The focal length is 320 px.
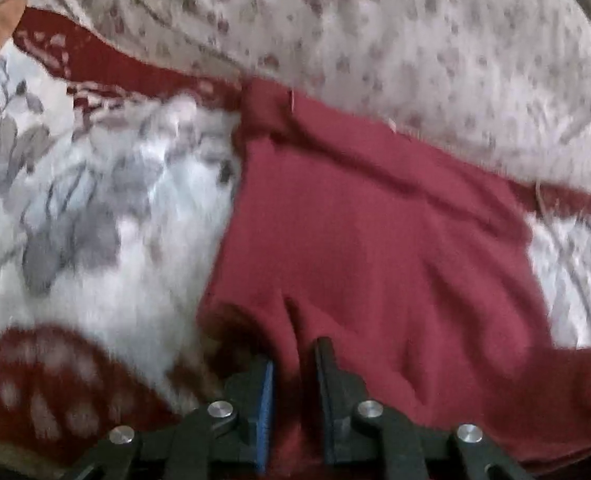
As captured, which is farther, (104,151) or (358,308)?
(104,151)

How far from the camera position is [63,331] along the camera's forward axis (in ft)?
0.477

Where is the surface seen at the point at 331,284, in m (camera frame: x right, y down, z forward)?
(0.026, 0.032, 0.226)

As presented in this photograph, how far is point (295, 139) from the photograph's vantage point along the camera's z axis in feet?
1.027

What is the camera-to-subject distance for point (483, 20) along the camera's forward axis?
44.1 centimetres

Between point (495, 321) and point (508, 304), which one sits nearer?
point (495, 321)

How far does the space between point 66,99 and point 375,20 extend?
1.555ft

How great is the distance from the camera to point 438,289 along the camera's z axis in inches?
9.90

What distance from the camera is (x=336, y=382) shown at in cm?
8.6

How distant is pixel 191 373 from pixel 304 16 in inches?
19.83

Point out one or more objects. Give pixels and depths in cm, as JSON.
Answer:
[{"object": "floral quilt", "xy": [352, 16], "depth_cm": 42.3}, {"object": "maroon garment", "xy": [378, 246], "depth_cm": 26.2}]

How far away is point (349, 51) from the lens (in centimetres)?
44.7

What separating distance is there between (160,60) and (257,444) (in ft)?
1.742

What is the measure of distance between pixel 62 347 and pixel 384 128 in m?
0.439

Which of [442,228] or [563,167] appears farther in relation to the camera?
[563,167]

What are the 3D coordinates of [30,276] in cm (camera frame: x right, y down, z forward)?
(-18.4, 2.1, 16.6)

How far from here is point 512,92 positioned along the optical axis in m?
0.513

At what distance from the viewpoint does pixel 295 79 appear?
46.3cm
